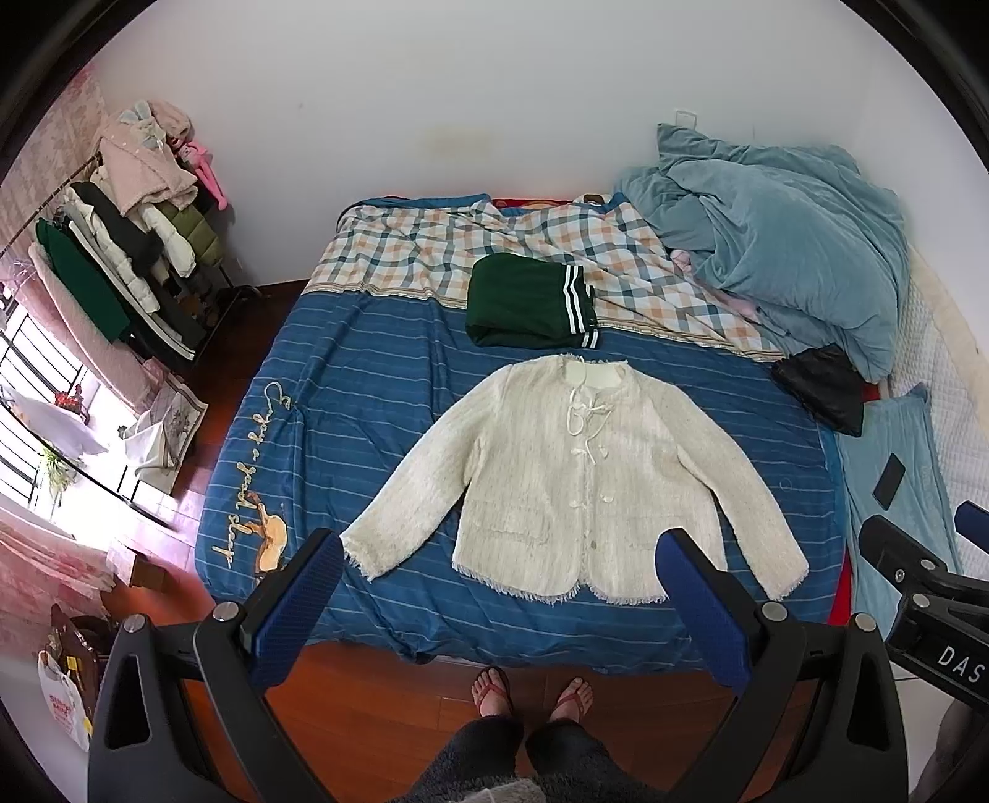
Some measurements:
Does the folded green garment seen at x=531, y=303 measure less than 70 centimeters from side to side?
yes
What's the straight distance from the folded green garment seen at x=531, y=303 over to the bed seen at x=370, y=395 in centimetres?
about 42.5 centimeters
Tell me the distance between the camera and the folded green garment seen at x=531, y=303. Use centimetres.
about 85.4 centimeters
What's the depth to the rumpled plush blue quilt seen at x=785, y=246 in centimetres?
about 66.3 centimeters
